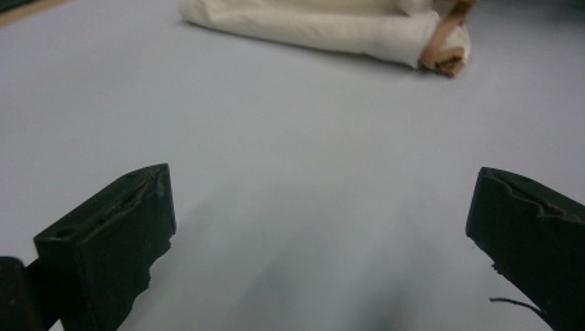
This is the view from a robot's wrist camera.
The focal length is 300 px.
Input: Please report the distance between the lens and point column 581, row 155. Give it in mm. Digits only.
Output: 156
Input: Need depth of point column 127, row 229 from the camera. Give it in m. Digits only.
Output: 0.067
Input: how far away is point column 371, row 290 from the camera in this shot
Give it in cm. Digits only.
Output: 11.8
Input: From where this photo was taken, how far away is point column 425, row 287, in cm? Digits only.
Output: 11.7
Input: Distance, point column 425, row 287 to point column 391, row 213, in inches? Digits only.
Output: 1.4
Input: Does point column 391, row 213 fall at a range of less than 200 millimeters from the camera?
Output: Yes.
